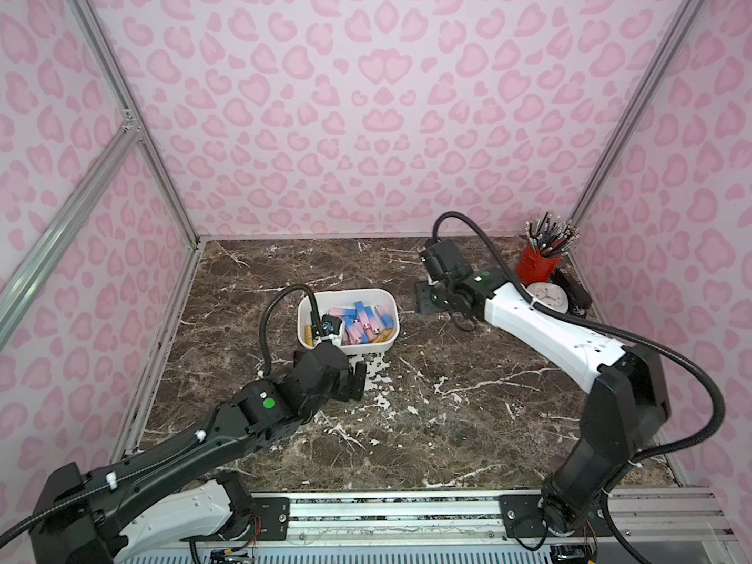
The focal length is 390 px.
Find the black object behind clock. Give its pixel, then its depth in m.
(578, 297), 1.031 m
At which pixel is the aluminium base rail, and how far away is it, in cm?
(635, 518), 76.1 cm
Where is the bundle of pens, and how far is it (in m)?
(548, 236), 1.047 m
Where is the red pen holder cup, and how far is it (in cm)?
(532, 267), 105.5 cm
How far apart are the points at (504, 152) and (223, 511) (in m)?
1.022
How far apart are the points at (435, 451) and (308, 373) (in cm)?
43.0
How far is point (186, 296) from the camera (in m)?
1.114
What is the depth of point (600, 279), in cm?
114.6
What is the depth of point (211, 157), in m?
1.061
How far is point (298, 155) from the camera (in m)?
1.067
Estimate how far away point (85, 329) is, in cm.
82.6
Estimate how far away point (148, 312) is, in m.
1.049
